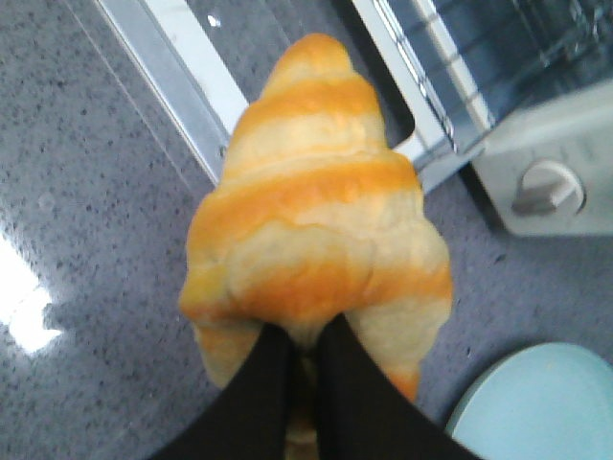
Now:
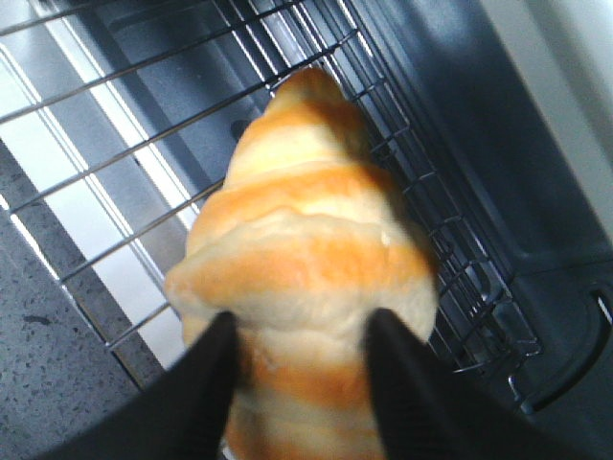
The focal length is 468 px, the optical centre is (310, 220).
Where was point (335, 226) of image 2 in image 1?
moved
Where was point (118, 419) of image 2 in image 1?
on the gripper
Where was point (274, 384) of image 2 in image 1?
out of view
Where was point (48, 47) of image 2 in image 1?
out of view
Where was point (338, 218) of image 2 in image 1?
moved
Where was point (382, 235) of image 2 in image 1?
moved
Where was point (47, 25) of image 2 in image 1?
out of view
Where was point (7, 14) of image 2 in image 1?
out of view
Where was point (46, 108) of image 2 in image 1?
out of view
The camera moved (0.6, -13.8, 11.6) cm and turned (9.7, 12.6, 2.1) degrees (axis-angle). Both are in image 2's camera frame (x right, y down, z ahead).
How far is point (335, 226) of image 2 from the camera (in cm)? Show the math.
In image 1: it moved, so can't triangulate
Depth ≈ 11.5 cm
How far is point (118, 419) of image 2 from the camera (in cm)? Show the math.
In image 1: it moves with the camera, so can't triangulate
Depth ≈ 7.2 cm
